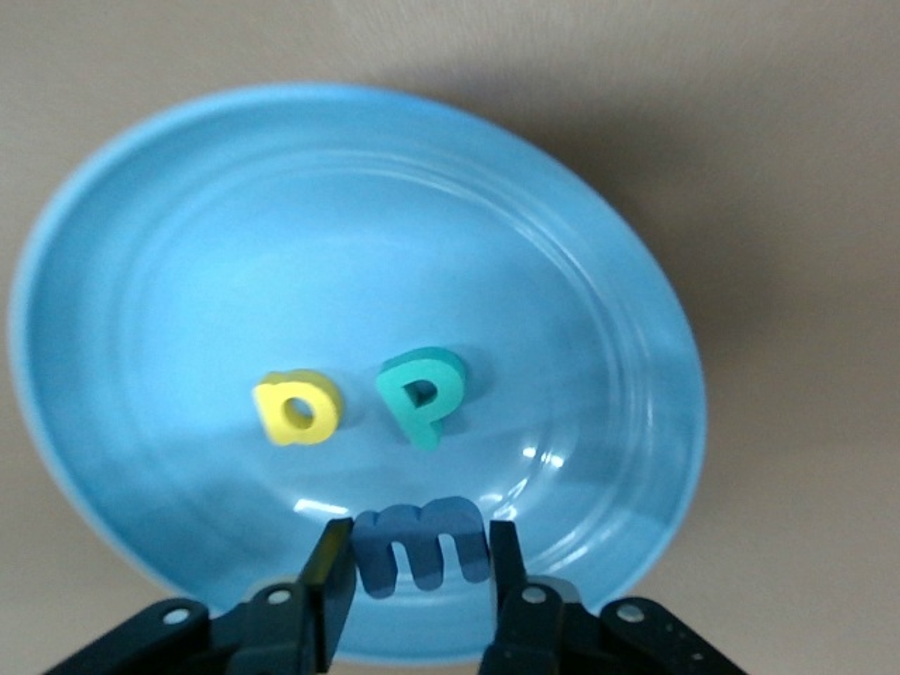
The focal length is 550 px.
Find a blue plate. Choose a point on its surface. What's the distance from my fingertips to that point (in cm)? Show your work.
Where the fingertips would meet: pixel (420, 549), depth ≈ 16.4 cm
Blue plate: pixel (169, 253), depth ≈ 15.1 cm
Ahead = object depth - fingertip depth = 15.1 - 16.4 = -1.3 cm
Right of the fingertips ≈ -6.9 cm
Down from the fingertips ≈ -8.7 cm
Straight-line distance = sqrt(ahead^2 + right^2 + down^2) = sqrt((-1.3)^2 + (-6.9)^2 + (-8.7)^2) = 11.2 cm
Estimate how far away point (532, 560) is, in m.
0.191
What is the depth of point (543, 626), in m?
0.104
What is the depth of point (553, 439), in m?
0.171
